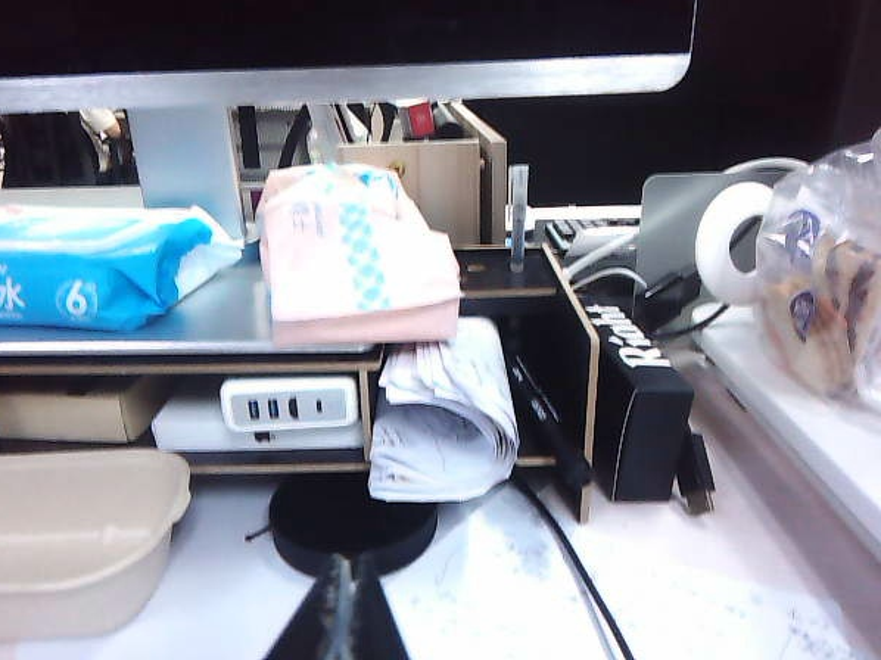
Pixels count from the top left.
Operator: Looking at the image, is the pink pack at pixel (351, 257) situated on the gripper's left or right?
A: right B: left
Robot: B
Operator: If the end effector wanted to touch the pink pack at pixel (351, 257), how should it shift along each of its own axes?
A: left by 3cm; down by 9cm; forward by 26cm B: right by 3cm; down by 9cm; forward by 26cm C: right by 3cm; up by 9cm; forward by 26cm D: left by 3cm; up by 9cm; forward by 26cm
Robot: A
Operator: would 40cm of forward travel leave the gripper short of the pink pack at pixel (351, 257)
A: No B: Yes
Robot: A
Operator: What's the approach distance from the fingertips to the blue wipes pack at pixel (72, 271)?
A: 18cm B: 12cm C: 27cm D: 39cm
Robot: C
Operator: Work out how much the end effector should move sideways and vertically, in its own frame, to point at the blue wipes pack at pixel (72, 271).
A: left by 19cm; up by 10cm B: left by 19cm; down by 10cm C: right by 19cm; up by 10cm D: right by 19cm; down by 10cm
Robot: B
